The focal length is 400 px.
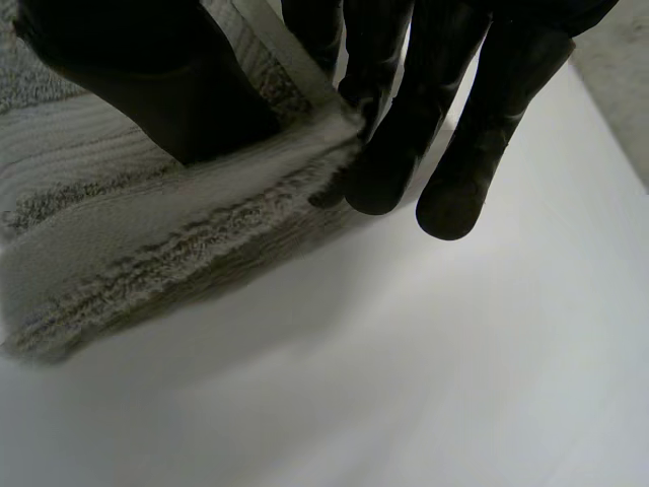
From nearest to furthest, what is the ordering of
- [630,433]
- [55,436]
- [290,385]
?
[55,436]
[290,385]
[630,433]

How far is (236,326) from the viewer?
7.10 inches

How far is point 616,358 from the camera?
1.089 feet

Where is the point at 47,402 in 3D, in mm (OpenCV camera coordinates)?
(-101, 60, 146)

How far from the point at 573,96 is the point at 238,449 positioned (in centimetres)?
57.4

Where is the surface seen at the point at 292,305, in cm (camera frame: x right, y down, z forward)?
(-1.4, 3.2, 19.8)

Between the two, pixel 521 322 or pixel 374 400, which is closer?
pixel 374 400

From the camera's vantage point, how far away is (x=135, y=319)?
0.164 meters

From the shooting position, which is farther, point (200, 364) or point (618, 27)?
point (618, 27)

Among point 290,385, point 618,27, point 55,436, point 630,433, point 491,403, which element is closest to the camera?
point 55,436

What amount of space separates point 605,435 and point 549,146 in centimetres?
27.3

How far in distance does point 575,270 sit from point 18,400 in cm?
39.0

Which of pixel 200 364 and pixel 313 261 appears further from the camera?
pixel 313 261

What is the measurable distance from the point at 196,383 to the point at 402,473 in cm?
11.4

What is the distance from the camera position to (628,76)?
517 millimetres

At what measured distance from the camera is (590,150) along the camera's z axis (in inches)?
18.73

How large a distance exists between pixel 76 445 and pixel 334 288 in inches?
5.04

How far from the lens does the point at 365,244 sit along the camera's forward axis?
0.232m

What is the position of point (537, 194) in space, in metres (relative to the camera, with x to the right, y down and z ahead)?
(0.197, -0.042, 0.361)

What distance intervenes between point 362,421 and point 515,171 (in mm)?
267

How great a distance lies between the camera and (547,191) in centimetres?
37.2

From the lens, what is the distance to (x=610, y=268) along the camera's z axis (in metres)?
0.384

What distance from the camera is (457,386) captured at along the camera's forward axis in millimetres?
232
